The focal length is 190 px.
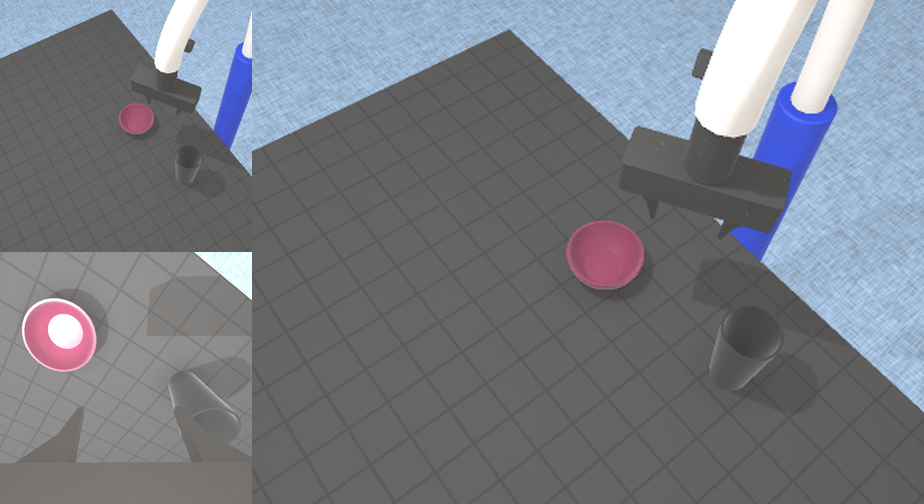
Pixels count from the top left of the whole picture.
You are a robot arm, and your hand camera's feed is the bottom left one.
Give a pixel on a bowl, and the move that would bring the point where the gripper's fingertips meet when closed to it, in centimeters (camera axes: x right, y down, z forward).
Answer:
[58, 334], offset (-9.9, -8.6, 12.7)

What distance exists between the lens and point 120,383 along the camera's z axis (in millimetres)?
316

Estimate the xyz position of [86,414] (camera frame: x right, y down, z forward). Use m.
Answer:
(-0.072, 0.066, 0.343)

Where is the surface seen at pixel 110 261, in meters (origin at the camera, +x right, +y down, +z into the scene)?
(-0.020, -0.143, 0.235)

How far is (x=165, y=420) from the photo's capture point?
1.163 feet

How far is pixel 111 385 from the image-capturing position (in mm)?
317

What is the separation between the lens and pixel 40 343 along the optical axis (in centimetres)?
26.4

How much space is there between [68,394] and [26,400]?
77 millimetres

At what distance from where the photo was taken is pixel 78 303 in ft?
0.838

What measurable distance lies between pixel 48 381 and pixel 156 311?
20.0 cm

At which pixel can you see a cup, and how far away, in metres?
(202, 401), 0.222 metres

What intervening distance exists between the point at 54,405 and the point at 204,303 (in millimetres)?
284

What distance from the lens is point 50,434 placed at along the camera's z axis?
0.364m

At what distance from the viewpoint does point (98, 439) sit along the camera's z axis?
372mm

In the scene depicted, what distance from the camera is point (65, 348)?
280 mm
